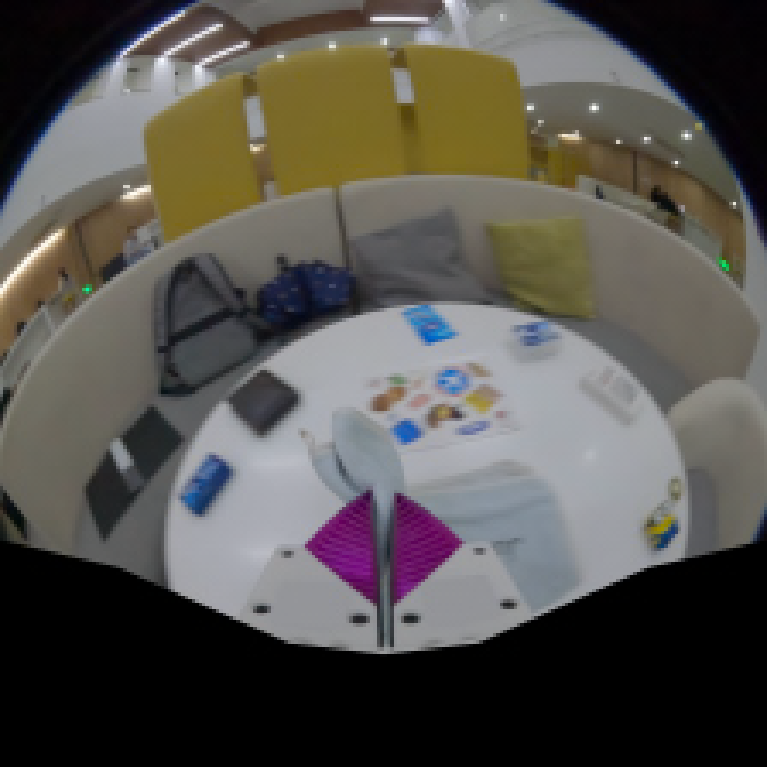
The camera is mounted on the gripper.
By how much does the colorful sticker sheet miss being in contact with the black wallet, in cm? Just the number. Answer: 10.4
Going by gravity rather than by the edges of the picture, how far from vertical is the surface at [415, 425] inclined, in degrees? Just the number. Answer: 88
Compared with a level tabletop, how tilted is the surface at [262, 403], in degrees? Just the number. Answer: 3
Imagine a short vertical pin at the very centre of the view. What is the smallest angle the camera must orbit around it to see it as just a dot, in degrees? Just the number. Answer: 46
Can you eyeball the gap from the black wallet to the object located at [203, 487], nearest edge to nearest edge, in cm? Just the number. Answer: 7.1
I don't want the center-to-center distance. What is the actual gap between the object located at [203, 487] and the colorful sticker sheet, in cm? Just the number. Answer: 22.2
